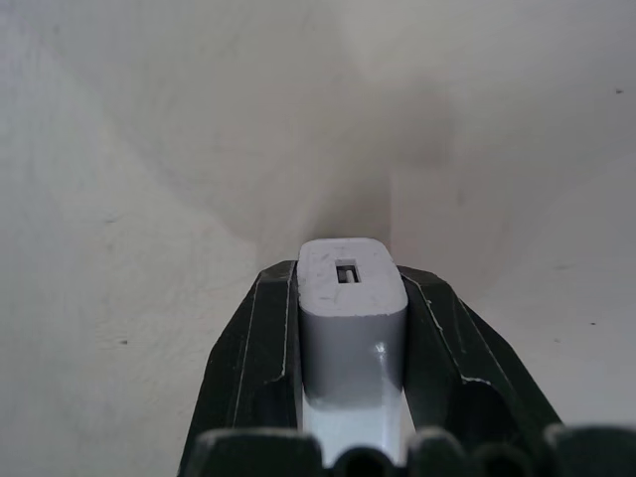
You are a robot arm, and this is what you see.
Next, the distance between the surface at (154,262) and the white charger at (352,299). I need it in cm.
Approximately 6.5cm
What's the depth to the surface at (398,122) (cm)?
Approximately 9.6cm
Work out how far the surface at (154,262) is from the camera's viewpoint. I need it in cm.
Approximately 11.5cm
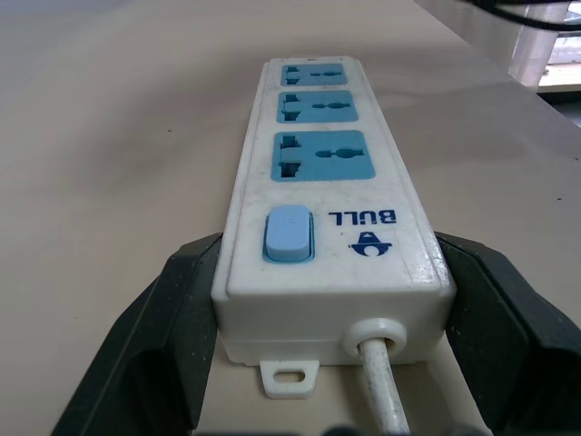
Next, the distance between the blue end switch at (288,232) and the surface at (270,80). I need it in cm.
Approximately 11.8cm
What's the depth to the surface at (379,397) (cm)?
Approximately 8.0cm
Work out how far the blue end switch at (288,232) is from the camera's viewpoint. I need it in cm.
Approximately 9.0cm
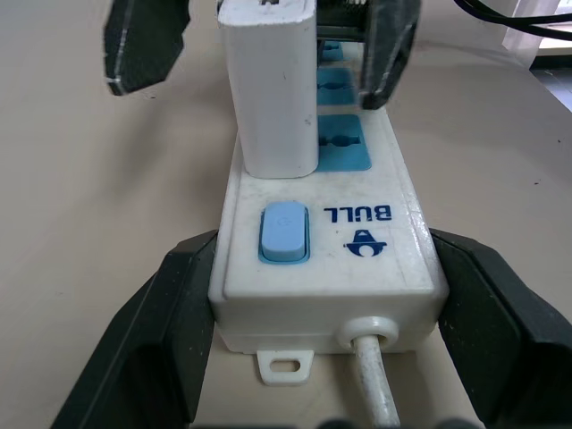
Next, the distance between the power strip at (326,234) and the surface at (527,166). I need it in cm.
Approximately 11.6cm
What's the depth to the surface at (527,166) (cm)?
Approximately 15.3cm
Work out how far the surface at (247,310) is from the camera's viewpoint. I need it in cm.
Approximately 8.4cm
